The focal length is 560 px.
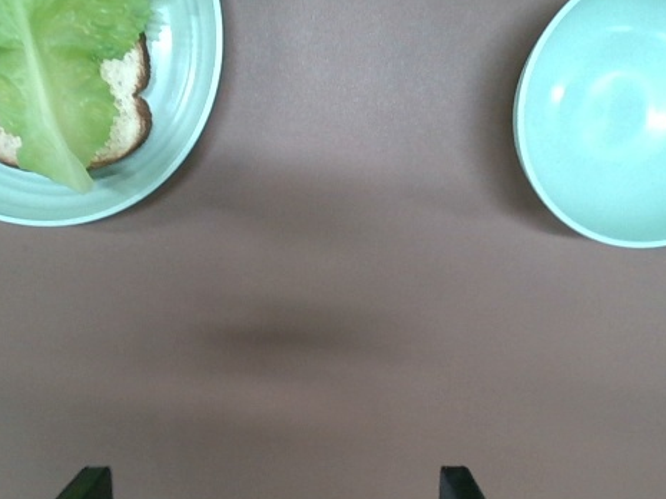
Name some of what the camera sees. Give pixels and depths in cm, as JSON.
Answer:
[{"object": "green plate", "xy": [186, 91], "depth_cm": 29.8}]

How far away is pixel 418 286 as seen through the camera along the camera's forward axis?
34.0cm

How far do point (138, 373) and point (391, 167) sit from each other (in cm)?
20.3

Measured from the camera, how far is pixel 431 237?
1.093ft

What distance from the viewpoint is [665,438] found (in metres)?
0.372

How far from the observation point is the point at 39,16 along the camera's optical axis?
263 mm

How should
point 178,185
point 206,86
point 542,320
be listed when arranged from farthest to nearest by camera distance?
1. point 542,320
2. point 178,185
3. point 206,86

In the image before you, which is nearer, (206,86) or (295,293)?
(206,86)

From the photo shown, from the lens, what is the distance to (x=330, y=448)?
14.28 inches

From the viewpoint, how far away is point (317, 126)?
0.315 metres

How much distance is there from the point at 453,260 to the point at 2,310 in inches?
10.94

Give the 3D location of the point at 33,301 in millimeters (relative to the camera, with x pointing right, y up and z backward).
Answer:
(-184, -32, -331)

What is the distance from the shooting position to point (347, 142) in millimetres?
318

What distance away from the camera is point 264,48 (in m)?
0.304

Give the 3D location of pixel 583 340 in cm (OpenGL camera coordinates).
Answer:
(15.8, -5.8, -35.3)

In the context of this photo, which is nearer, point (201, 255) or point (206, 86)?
point (206, 86)

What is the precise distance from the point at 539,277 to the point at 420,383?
0.324 feet
